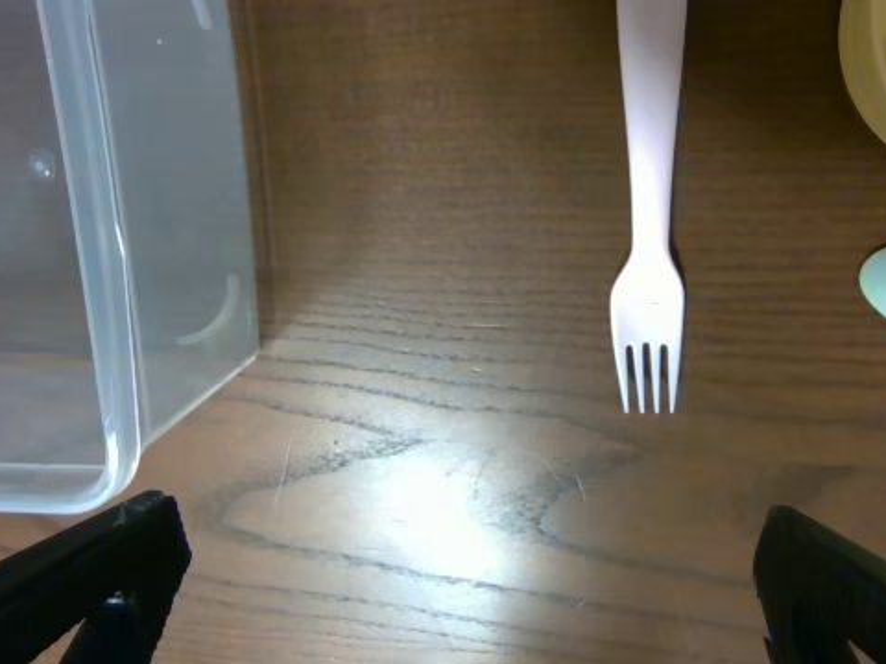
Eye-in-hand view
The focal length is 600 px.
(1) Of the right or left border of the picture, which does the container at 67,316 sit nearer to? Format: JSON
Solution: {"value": "left"}
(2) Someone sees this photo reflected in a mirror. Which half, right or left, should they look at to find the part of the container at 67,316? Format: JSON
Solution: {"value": "right"}
